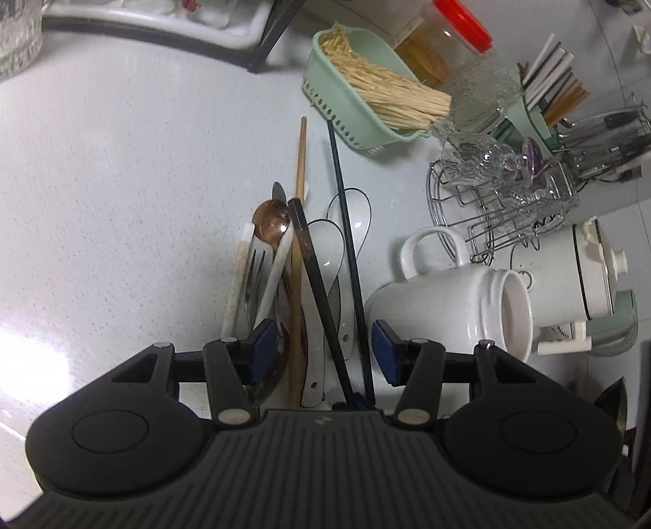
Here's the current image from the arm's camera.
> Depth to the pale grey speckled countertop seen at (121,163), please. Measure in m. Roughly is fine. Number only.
0.17
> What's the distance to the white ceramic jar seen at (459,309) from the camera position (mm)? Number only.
177
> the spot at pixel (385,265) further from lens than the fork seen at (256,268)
yes
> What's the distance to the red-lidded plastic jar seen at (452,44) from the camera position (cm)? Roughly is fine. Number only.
27
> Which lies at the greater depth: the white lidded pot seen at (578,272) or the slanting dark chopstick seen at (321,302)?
white lidded pot
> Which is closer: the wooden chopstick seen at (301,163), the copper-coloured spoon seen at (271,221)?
copper-coloured spoon
